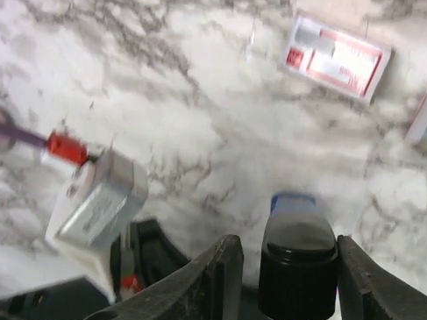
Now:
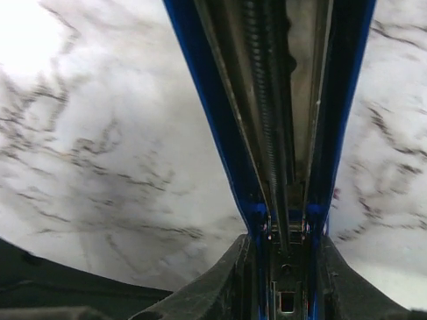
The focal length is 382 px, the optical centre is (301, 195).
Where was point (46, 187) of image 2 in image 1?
[179, 218]
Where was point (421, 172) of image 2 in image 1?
[395, 230]
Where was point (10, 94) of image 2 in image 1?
[177, 165]
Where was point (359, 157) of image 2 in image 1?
[364, 219]
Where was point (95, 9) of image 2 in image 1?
[240, 132]
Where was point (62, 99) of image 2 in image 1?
[207, 171]
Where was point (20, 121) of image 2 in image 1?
[177, 180]
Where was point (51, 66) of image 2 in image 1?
[207, 154]
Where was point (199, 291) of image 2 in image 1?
on the gripper
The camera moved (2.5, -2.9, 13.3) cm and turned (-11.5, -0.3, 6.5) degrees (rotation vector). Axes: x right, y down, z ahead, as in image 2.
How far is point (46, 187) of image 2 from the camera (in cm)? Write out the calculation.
Same point in image 1: (179, 218)
Lens distortion: small
With the camera's turn undone = (179, 218) rotated by (11.5, 0.3, -6.5) degrees = (180, 155)
Shift in x = 180 - 46 = 134 px
Pixels from centre = 180 - 301 = -121 px
Depth = (focal length × move right - pixels from centre × move ahead) / shift = (382 × 2.5 - (-121) × 13.3) / 134 = (955 - (-1609.3)) / 134 = 2564.3 / 134 = 19.1 cm
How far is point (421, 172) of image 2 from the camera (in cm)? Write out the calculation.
Same point in image 1: (395, 230)
Lens distortion: small
With the camera's turn undone = (395, 230) rotated by (11.5, 0.3, -6.5) degrees = (397, 142)
Shift in y = 142 - 172 = -30 px
Pixels from centre = 142 - 195 = -53 px
Depth = (focal length × move down - pixels from centre × move ahead) / shift = (382 × (-2.9) - (-53) × 13.3) / (-30) = (-1107.8 - (-704.9)) / (-30) = -402.9 / (-30) = 13.4 cm
